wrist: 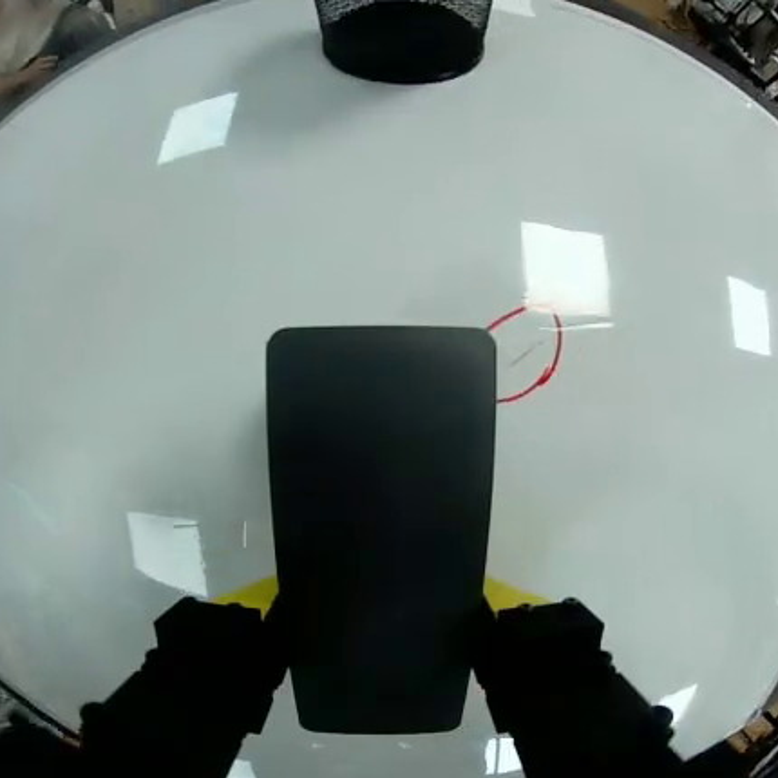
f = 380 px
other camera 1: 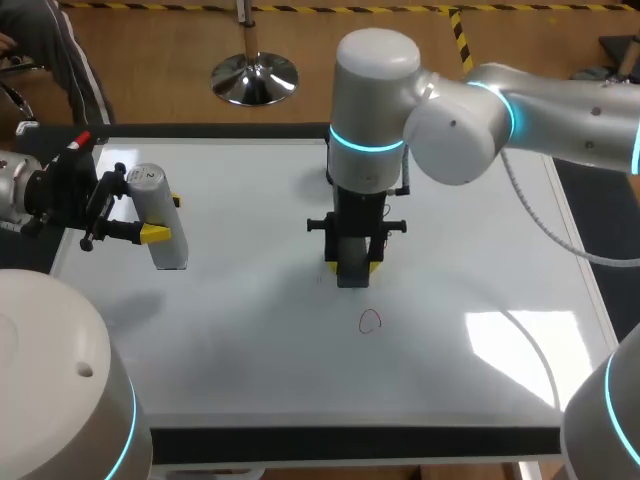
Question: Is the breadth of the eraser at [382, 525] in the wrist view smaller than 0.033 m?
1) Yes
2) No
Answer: 2

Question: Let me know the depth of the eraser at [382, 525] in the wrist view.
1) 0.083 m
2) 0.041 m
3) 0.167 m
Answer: 1

